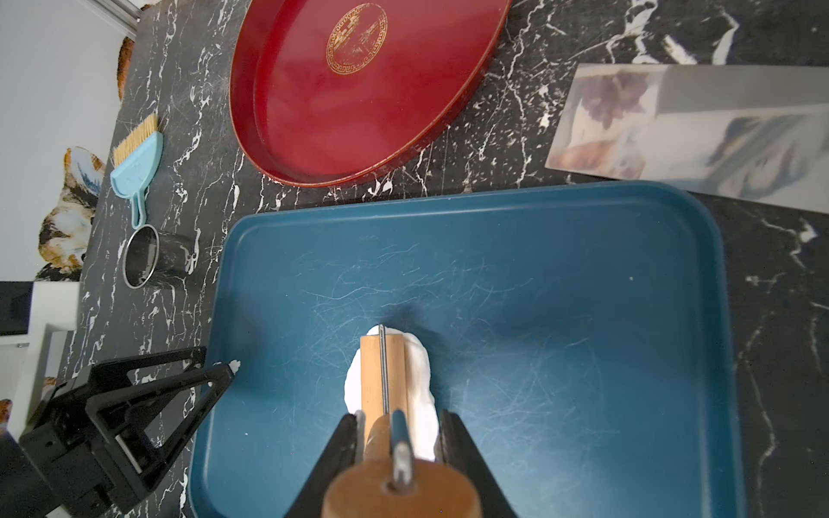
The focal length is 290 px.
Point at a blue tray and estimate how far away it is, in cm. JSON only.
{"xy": [557, 292], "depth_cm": 17.9}
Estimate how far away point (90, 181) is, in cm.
53.9
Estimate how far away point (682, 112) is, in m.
0.17
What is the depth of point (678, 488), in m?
0.14
